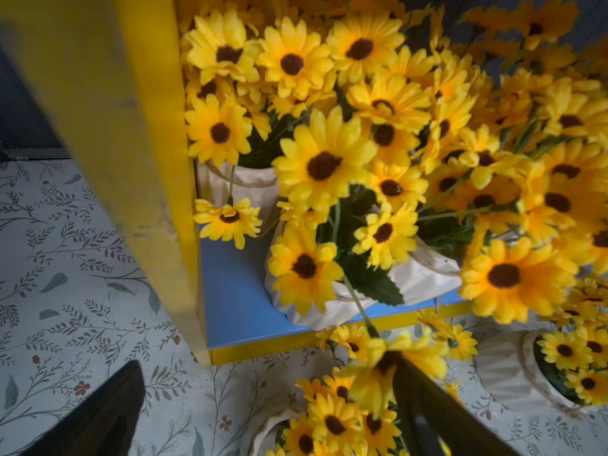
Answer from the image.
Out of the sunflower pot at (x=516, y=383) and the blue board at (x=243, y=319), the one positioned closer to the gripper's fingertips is the blue board.
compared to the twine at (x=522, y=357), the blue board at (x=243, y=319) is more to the left in this shot.
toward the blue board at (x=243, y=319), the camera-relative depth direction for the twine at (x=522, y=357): closer
